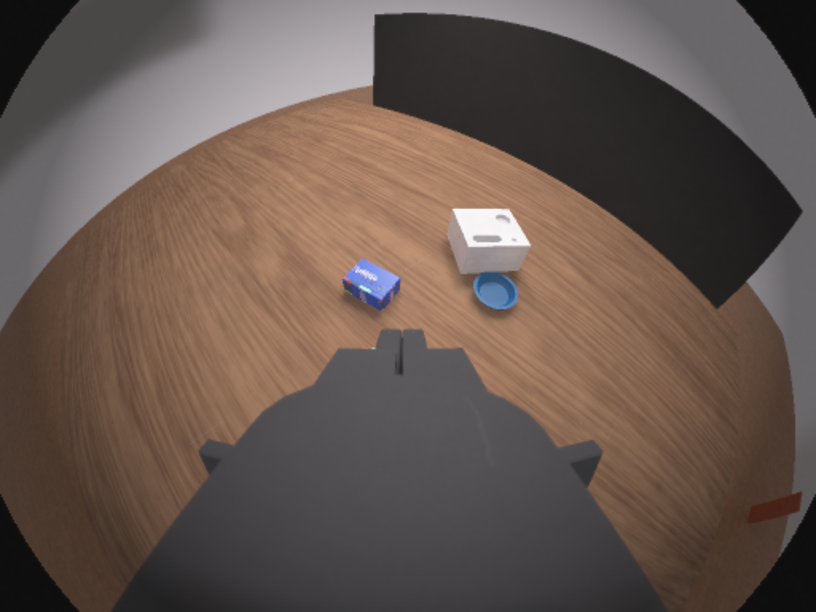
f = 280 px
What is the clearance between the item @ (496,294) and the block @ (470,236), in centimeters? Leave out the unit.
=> 0.7
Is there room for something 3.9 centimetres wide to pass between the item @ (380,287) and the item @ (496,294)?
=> yes
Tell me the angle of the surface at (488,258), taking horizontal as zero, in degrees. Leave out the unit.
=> 90
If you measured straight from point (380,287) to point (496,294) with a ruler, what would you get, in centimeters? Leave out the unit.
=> 13.3
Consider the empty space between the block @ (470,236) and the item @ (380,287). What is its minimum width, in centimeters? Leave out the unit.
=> 7.6
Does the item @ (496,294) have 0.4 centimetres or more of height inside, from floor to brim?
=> yes
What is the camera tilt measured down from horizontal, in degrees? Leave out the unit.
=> 56
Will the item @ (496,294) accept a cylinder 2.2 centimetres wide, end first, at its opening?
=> yes
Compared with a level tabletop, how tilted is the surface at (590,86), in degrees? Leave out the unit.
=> 90
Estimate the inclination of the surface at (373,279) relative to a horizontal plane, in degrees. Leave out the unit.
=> 0
